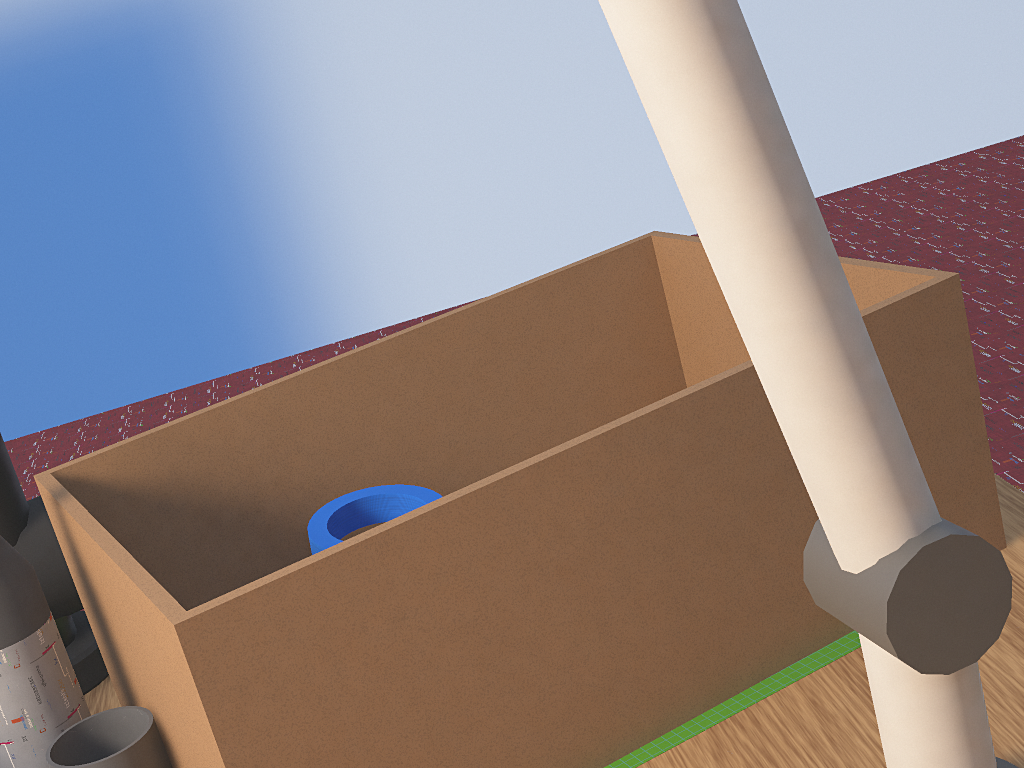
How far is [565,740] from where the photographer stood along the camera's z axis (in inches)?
40.48

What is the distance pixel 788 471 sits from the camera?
1.079 m

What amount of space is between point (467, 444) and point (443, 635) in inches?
17.35

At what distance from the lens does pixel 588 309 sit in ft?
4.716

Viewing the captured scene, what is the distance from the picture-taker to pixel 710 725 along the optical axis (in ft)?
3.481

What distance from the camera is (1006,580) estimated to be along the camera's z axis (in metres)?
0.796

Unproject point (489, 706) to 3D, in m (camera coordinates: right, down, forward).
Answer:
(-0.014, 0.204, 0.997)

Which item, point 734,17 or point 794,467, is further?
point 794,467

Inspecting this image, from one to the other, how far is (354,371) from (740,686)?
0.443 m

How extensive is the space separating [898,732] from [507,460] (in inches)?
25.12

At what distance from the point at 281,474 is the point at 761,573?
0.441 metres

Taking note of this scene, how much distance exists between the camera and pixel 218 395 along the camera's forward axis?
5.593 metres

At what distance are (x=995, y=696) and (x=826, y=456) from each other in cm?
32.9

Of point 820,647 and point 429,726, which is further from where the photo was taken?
point 820,647

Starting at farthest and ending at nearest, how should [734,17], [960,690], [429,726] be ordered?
1. [429,726]
2. [960,690]
3. [734,17]

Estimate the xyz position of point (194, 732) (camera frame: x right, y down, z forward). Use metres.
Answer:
(-0.197, 0.217, 0.978)

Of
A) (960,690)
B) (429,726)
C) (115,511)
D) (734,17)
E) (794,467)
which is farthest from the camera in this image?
(115,511)

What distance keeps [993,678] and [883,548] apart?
0.969 ft

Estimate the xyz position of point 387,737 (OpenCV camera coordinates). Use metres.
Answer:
(-0.076, 0.217, 0.966)

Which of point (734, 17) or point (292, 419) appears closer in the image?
point (734, 17)

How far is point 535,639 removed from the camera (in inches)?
39.56

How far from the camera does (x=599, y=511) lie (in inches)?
39.83

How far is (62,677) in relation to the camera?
114.1 centimetres
